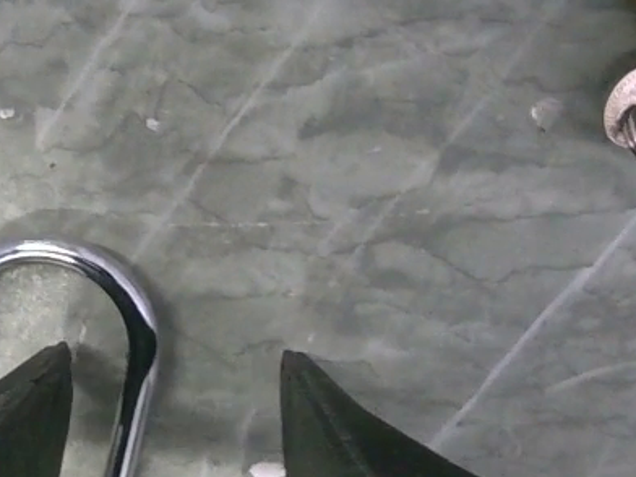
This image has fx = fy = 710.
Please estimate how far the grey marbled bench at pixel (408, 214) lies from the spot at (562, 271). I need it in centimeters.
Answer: About 3.4 cm apart.
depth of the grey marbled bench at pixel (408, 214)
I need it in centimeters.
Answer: The depth is 14.6 cm.
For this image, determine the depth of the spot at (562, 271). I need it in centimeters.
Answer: Maybe 15.3 cm.
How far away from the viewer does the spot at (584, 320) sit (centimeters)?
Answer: That's 15.7 cm.
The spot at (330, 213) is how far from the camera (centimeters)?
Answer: 14.4 cm.
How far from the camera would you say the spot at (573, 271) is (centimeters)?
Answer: Looks like 15.3 cm.
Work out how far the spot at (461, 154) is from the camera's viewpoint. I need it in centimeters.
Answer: The camera is 14.4 cm from the spot at (461, 154).
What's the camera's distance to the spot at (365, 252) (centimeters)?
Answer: The spot at (365, 252) sits about 14.7 cm away.
